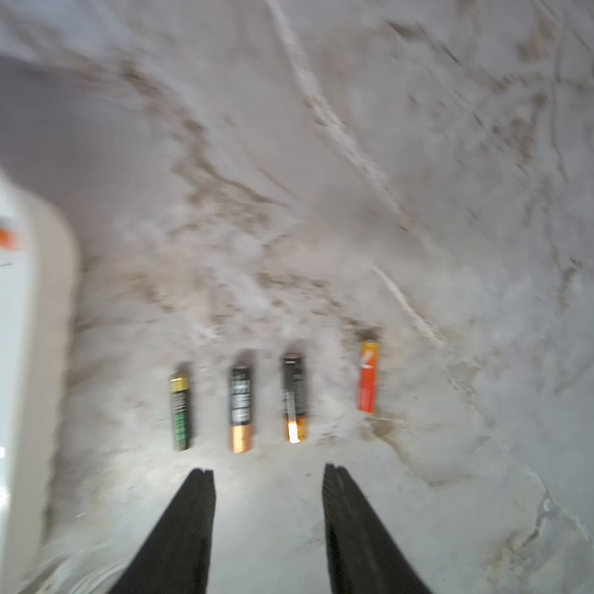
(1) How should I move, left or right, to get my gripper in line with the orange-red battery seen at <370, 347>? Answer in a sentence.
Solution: To grasp the orange-red battery seen at <370, 347>, the jaws have to slide right.
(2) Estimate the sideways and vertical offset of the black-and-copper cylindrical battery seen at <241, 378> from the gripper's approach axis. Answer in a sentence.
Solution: To line the gripper up with the black-and-copper cylindrical battery seen at <241, 378> in its own frame, it should move 18 millimetres to the left and 43 millimetres down.
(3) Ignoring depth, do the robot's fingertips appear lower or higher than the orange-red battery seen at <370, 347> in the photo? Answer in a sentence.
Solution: In the photo, the robot's fingertips appear lower than the orange-red battery seen at <370, 347>.
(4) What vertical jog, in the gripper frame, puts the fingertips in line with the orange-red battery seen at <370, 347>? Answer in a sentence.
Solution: The gripper's vertical error to the orange-red battery seen at <370, 347>, expressed in its own frame, is 32 millimetres down.
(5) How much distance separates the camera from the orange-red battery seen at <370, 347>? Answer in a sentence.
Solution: Looking through the camera, the orange-red battery seen at <370, 347> is about 207 millimetres away.
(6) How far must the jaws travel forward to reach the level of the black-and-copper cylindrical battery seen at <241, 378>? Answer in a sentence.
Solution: For the fingertips to be even with the black-and-copper cylindrical battery seen at <241, 378>, the arm must advance 96 millimetres.
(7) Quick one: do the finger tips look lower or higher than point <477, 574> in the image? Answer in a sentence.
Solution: The finger tips are higher in the image.
